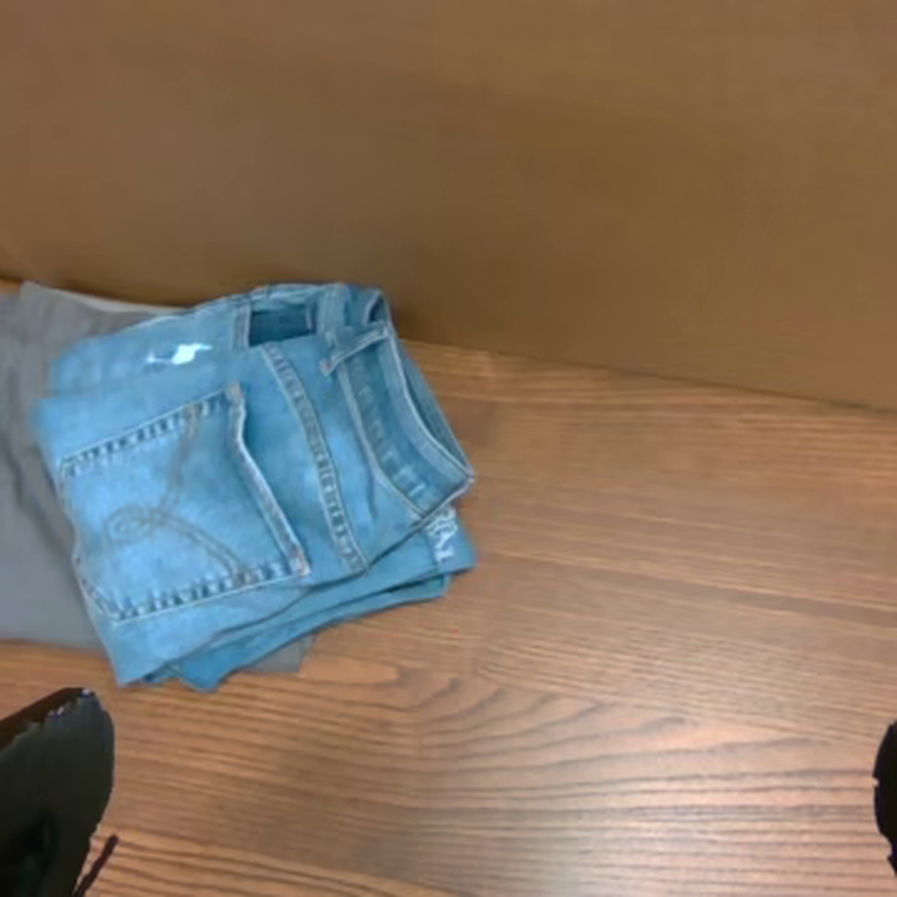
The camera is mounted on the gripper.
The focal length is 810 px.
### What's the camera depth reading for the back pocket @ (185, 534)? No need to be exact.
Approx. 49cm.

### Find the true width of the back pocket @ (185, 534). No need to be exact.
Approx. 12cm.

